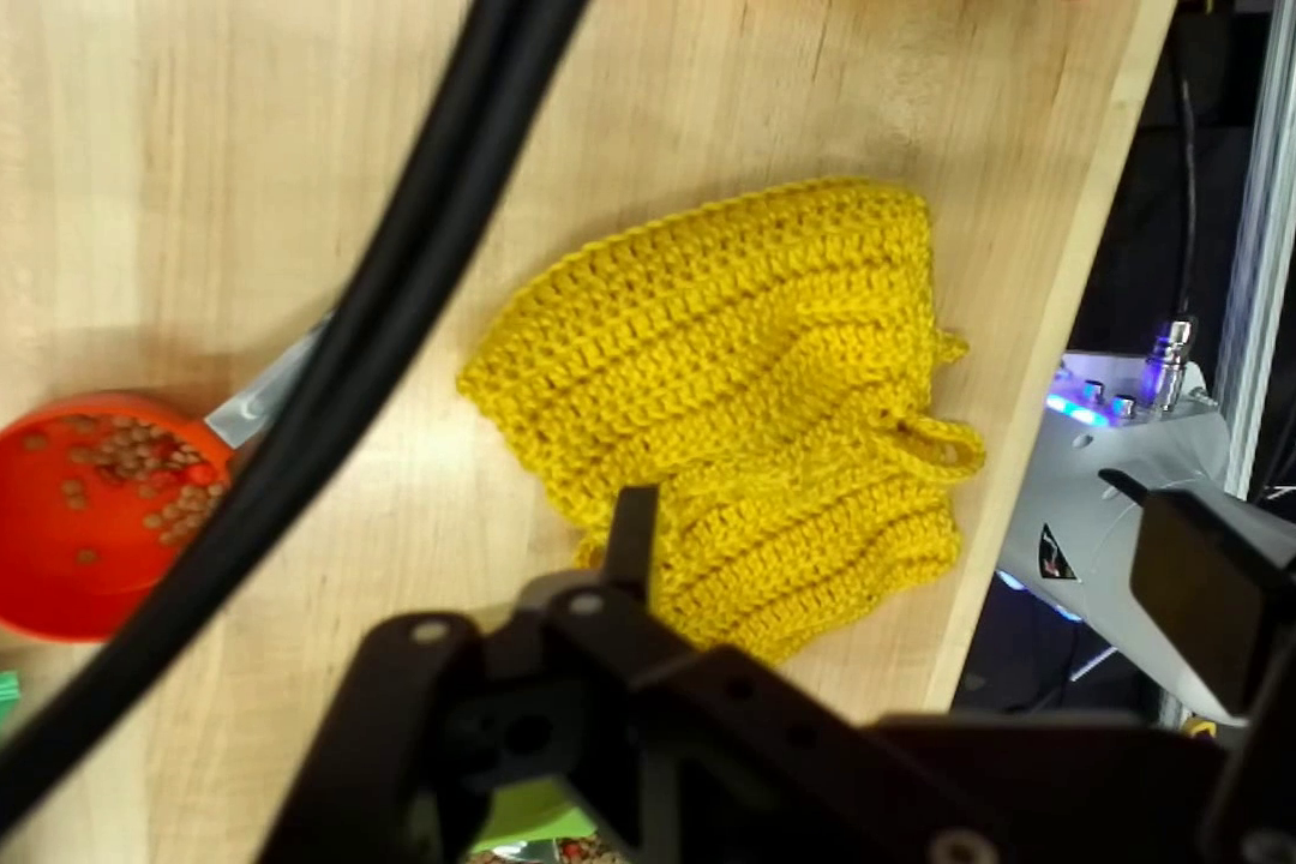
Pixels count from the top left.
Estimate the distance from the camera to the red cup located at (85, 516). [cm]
29cm.

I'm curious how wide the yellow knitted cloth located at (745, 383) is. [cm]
15cm.

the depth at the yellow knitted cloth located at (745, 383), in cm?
31cm.

